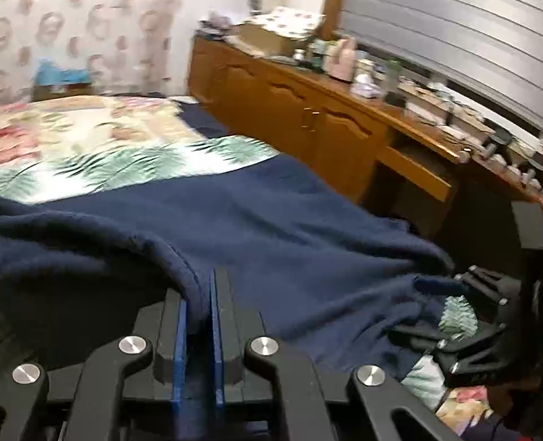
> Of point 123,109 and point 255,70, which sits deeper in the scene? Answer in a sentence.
Point 255,70 is further away.
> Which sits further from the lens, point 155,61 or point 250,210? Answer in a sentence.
Point 155,61 is the farther one.
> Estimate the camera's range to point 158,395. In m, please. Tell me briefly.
Approximately 0.065 m.
